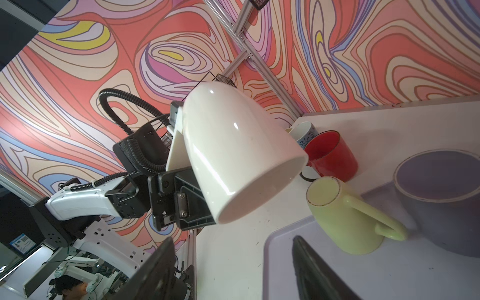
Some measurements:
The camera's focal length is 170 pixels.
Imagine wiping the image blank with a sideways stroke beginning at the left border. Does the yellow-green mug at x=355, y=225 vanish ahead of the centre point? no
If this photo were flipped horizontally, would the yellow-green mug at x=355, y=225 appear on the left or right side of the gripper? left
